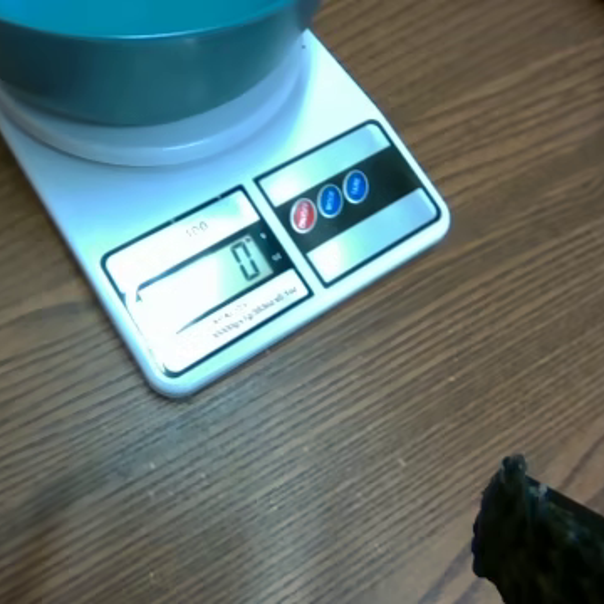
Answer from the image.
To aim the arm at the scale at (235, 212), jog it 0.002 m right and 0.007 m up.
The scale lies ahead of the gripper tips, along the gripper axis, by 0.149 m.
